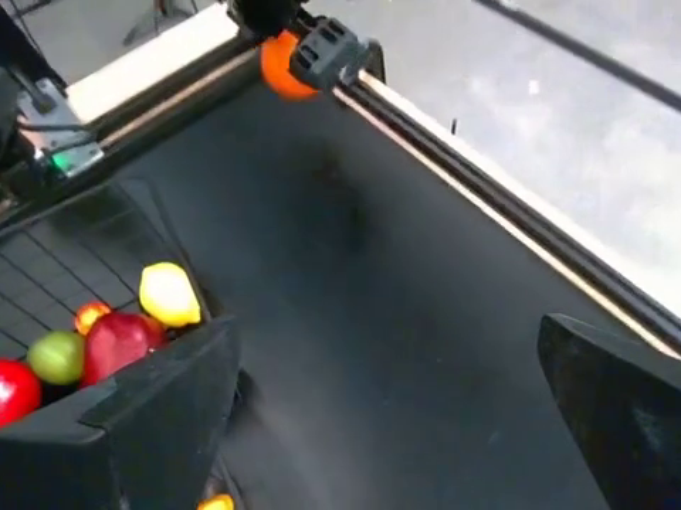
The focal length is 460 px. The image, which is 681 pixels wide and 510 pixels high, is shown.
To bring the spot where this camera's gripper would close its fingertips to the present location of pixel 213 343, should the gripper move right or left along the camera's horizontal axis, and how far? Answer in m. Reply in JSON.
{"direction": "left", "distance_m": 0.038}

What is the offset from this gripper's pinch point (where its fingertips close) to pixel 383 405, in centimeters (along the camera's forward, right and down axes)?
(29.8, 2.5, 11.5)

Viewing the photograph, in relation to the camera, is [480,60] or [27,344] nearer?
[27,344]

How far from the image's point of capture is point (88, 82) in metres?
0.676

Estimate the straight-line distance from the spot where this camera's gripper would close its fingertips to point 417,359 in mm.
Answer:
329

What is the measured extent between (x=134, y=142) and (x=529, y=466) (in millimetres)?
572

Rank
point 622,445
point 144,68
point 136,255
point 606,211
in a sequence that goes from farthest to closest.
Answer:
point 606,211, point 144,68, point 136,255, point 622,445

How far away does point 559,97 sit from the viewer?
5.552ft

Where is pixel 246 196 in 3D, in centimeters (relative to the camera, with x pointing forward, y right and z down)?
(54.5, -11.0, -6.9)

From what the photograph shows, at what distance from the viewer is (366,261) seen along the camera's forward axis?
1.580ft

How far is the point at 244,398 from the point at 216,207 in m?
0.228

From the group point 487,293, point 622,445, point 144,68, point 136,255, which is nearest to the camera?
point 622,445

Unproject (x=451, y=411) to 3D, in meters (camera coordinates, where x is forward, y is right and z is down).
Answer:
(0.397, 0.097, 0.137)

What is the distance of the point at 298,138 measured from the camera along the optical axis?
58.1 cm

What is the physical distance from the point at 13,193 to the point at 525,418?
58.6 centimetres

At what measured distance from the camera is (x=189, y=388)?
0.079 meters

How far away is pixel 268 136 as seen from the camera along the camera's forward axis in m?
0.589

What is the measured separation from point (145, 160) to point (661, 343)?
23.82 inches

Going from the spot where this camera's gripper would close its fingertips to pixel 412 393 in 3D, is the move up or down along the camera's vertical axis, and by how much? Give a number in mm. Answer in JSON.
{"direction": "down", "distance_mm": 105}

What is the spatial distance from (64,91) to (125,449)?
28.44 inches

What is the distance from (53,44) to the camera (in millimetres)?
2161

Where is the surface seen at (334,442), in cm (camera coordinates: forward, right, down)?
(39.8, -0.5, 16.3)

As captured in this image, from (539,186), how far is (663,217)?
37.6 cm

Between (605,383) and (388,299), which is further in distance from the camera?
(388,299)

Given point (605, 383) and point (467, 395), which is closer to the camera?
point (605, 383)

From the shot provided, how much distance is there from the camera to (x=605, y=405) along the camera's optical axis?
0.267ft

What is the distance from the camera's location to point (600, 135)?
157.8 cm
